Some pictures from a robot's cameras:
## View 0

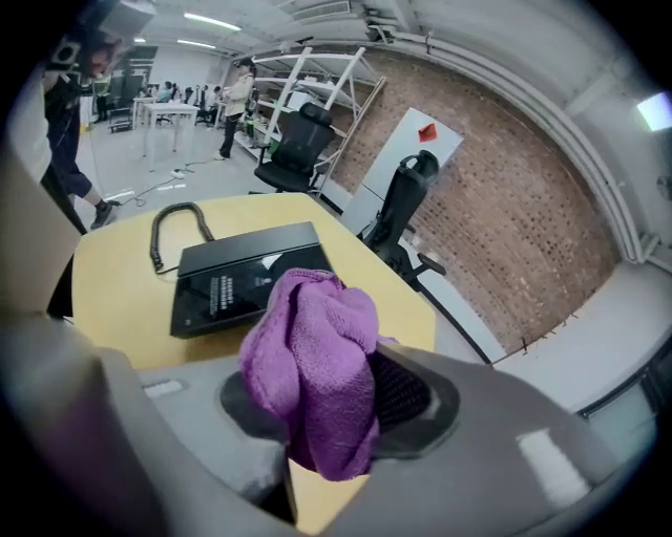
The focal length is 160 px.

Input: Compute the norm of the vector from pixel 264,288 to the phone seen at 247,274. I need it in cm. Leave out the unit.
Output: 2.8
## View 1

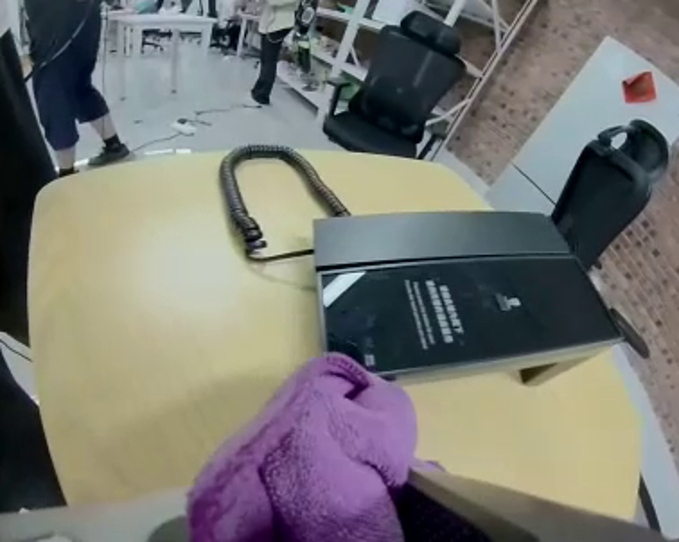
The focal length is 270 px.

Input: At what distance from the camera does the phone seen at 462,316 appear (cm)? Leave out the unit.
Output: 13.5
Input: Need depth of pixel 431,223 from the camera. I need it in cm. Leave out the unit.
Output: 18.2
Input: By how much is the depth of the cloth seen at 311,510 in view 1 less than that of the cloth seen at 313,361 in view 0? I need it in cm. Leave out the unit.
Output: 2.3
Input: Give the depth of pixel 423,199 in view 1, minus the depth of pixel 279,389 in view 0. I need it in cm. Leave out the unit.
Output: 28.5
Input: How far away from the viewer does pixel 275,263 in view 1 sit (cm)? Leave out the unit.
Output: 18.1
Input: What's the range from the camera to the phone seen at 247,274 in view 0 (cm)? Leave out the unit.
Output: 15.8
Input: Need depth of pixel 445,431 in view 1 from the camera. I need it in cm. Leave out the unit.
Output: 14.0
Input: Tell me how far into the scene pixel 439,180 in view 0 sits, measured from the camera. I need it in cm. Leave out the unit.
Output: 146.2
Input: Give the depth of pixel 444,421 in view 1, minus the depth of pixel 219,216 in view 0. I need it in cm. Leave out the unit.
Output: -11.9
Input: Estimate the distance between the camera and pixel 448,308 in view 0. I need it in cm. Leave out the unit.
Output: 178.2
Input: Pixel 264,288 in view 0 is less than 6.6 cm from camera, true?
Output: No.
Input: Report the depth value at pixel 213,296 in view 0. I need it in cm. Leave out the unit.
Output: 13.7
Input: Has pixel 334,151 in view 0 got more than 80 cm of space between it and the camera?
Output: Yes.
